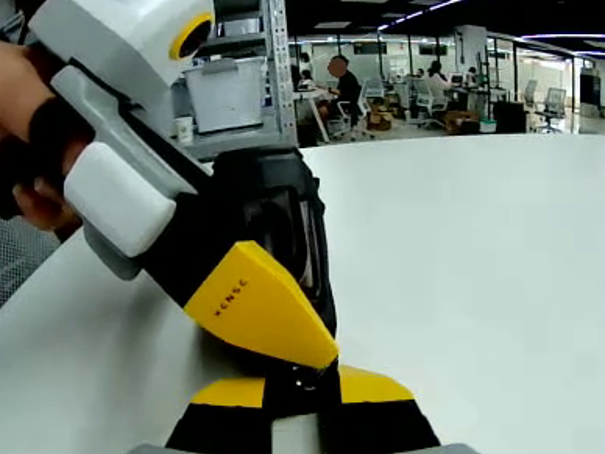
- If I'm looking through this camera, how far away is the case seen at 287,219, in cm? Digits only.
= 11.2
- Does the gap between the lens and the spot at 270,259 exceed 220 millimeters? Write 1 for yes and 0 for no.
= 0
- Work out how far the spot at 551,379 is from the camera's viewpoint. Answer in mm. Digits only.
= 97
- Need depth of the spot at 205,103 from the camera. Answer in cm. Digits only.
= 108.1
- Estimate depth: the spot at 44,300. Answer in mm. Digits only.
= 185
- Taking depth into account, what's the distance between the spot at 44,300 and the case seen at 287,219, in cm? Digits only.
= 20.8
